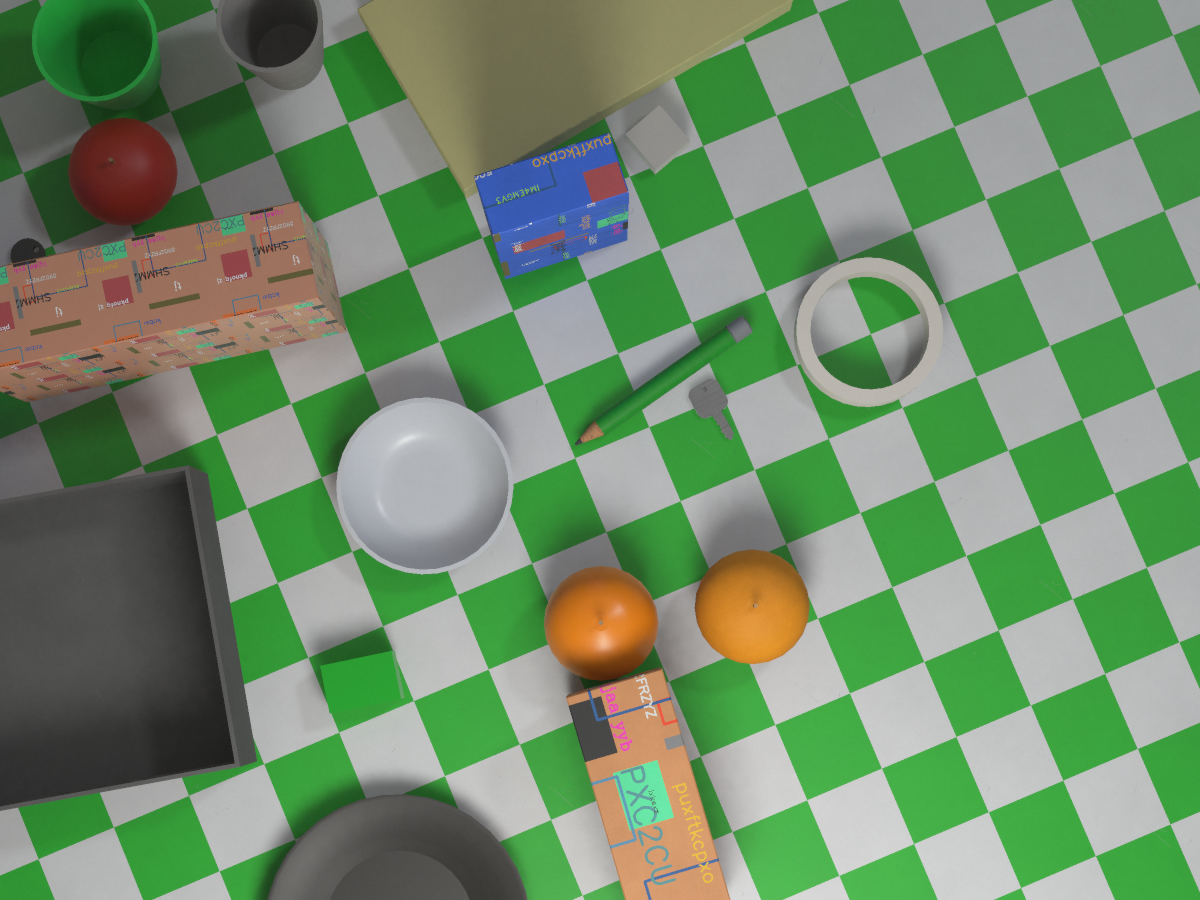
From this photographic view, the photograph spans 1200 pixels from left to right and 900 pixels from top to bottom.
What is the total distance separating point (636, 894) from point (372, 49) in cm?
57.3

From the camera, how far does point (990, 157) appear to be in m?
1.684

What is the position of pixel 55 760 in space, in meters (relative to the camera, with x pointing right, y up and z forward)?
(-0.349, -0.199, 1.654)

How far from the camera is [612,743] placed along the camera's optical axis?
1567 mm

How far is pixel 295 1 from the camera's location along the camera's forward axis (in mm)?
1641

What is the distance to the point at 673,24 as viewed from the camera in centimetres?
166.1

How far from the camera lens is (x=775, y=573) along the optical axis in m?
1.605

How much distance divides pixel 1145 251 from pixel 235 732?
66.0 cm

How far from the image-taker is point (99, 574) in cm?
166.3

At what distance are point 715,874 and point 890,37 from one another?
556mm

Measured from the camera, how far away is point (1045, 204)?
168.2cm

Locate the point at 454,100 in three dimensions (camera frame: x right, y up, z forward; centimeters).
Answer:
(-9.3, 22.4, 165.8)

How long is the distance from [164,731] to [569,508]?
29.6 cm

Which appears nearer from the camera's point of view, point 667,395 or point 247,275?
point 247,275

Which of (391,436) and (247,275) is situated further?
(391,436)

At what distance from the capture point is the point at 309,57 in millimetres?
1603
